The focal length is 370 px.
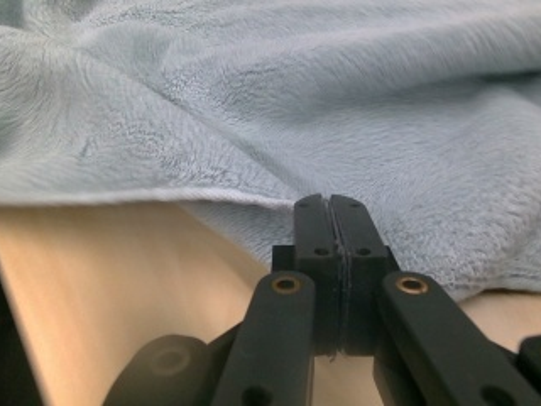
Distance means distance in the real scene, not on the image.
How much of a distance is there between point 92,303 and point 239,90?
4.64 inches

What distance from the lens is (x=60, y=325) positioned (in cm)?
16.0

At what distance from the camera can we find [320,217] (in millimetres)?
101

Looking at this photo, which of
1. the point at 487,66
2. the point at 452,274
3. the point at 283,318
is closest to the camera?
the point at 283,318

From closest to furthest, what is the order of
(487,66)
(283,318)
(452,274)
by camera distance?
(283,318) → (452,274) → (487,66)

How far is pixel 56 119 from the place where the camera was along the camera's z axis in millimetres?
181

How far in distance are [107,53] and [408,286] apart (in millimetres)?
206

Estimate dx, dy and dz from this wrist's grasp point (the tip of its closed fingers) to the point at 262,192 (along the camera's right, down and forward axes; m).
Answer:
(-0.019, -0.011, 0.032)

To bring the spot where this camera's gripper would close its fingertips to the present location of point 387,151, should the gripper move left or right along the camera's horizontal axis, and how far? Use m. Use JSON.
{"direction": "right", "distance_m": 0.039}

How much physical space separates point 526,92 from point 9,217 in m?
0.26

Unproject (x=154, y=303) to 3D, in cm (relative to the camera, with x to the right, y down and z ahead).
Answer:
(-4.9, 4.3, 16.0)

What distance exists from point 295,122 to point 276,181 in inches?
1.56

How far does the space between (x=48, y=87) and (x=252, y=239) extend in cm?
12.7

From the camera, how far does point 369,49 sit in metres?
0.17

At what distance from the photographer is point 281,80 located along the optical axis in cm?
17.3

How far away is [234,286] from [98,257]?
0.07 m

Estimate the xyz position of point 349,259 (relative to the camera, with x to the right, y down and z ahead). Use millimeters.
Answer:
(18, 13, 81)

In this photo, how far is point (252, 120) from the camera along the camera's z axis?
0.582ft

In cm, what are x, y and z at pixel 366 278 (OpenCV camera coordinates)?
(2.1, 1.7, 8.0)

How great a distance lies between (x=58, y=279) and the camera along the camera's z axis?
173mm

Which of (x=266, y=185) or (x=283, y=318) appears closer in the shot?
(x=283, y=318)

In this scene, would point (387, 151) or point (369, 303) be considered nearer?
point (369, 303)

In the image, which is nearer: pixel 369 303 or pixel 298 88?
pixel 369 303

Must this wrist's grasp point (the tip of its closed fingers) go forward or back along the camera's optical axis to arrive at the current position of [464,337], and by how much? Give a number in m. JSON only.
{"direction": "back", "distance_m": 0.055}

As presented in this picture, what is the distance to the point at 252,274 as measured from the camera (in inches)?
6.38

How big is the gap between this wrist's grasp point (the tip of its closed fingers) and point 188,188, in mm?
60

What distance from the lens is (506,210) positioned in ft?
0.40
